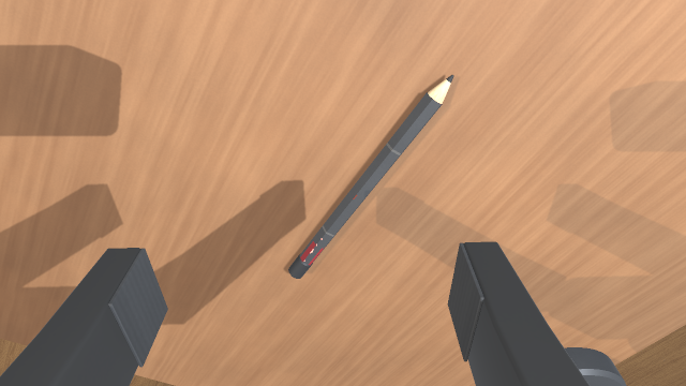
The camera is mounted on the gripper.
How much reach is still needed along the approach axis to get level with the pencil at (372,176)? Approx. 3.6 inches.
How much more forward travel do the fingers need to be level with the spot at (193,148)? Approx. 3.8 inches.
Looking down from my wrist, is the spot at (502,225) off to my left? No.
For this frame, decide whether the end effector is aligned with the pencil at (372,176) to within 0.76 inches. No.
